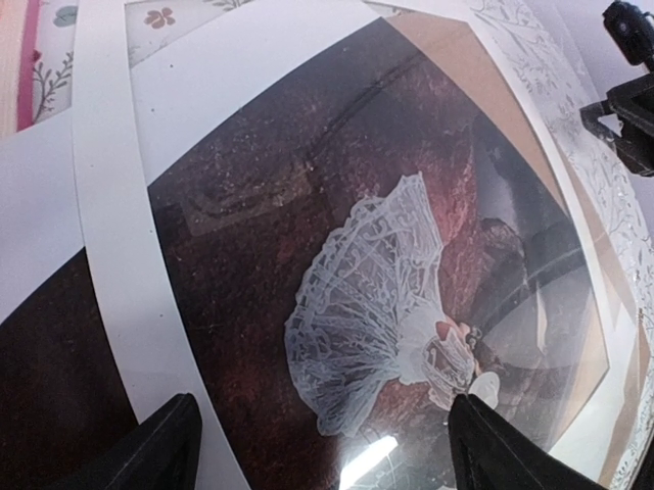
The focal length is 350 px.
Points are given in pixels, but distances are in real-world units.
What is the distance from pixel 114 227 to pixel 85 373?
5.0 cm

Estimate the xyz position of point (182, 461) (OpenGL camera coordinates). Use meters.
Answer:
(-0.040, -0.063, -0.079)

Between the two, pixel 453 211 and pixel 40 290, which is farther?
pixel 453 211

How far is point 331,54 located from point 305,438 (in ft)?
0.584

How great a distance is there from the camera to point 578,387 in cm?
17.8

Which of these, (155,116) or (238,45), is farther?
(238,45)

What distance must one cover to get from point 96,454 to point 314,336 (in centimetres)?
8.7

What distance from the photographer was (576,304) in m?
0.196

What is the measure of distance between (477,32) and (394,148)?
195 mm

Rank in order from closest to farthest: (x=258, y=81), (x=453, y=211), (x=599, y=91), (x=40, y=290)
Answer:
(x=40, y=290), (x=258, y=81), (x=453, y=211), (x=599, y=91)

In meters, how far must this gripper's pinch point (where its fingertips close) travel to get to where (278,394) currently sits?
0.022

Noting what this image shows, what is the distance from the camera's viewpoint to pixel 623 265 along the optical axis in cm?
25.3

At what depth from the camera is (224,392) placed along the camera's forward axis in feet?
0.337

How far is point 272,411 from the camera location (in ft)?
0.350

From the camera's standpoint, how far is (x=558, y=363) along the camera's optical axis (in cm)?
17.4

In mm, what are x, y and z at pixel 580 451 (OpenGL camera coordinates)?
(182, -150, -168)

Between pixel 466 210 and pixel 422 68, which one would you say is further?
pixel 422 68

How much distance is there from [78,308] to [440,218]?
0.155m

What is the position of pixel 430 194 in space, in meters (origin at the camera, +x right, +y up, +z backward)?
(0.051, 0.022, -0.161)

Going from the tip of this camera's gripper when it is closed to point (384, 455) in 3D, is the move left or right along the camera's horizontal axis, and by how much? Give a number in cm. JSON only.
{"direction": "right", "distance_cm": 2.4}

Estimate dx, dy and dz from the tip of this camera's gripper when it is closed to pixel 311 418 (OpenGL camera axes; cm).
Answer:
(-0.5, -1.0, -1.7)

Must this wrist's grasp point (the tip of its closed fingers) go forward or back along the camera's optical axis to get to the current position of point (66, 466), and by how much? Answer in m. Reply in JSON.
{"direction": "back", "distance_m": 0.020}

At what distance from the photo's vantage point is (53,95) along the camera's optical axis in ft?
0.354

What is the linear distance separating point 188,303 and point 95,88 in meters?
0.100

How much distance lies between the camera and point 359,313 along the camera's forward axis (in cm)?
13.0

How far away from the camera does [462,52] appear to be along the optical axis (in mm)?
225

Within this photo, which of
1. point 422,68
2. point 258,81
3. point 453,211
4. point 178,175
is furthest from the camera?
point 422,68
